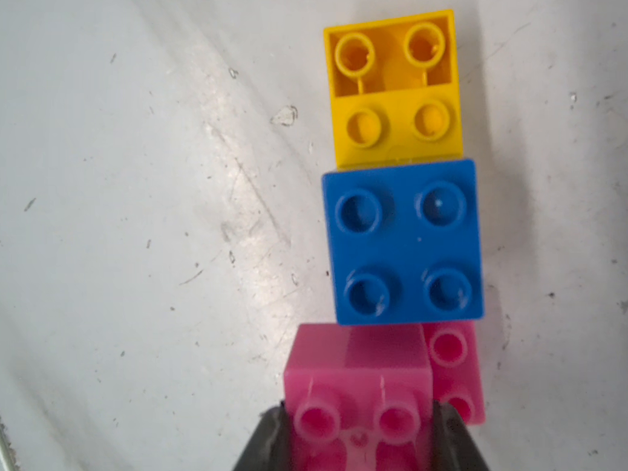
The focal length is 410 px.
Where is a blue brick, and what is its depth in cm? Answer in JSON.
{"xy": [403, 241], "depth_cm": 8.2}
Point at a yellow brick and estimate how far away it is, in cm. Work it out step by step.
Pixel: (394, 90)
Edges: (330, 96), (459, 84)
Apparent span = √((459 − 330)² + (96 − 84)²) = 130 px
Actual span ≈ 3.0 cm
Depth = focal length × actual span ÷ apparent span = 410 × 3.0 ÷ 130 = 9.5 cm
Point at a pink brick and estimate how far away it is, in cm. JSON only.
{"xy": [357, 404], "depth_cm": 7.8}
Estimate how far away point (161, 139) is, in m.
0.127
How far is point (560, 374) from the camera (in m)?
0.122
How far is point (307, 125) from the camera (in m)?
0.121
